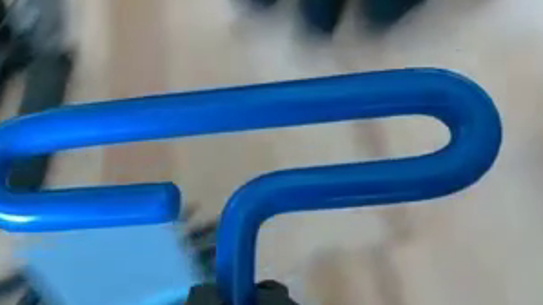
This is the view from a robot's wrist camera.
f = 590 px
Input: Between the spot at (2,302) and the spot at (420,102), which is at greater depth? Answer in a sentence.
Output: For the spot at (2,302) versus the spot at (420,102), the deeper object is the spot at (2,302).
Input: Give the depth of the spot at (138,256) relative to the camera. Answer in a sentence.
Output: Relative to the camera, the spot at (138,256) sits at a depth of 18.7 cm.
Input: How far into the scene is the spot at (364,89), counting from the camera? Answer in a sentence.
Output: The estimated depth of the spot at (364,89) from the camera is 9.4 cm.
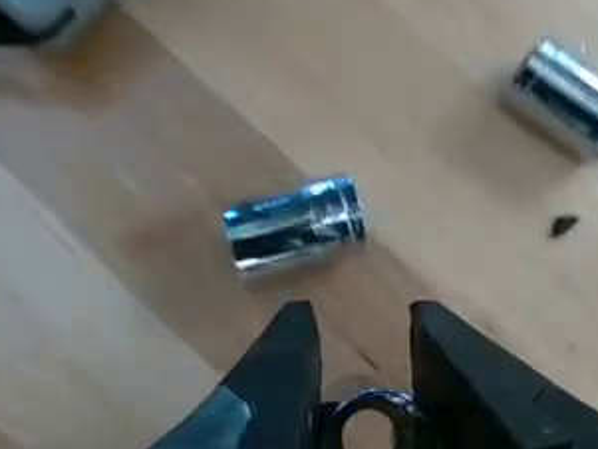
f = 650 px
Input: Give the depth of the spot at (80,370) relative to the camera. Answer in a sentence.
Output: Relative to the camera, the spot at (80,370) sits at a depth of 13.1 cm.
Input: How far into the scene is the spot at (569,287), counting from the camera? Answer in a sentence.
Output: The estimated depth of the spot at (569,287) from the camera is 14.0 cm.
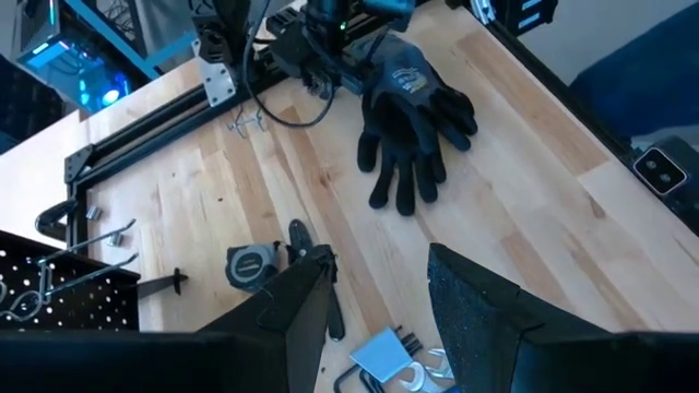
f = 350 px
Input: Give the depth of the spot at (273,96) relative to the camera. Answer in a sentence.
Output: Relative to the camera, the spot at (273,96) sits at a depth of 59.5 cm.
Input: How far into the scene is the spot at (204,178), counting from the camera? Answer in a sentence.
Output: The estimated depth of the spot at (204,178) from the camera is 56.3 cm.
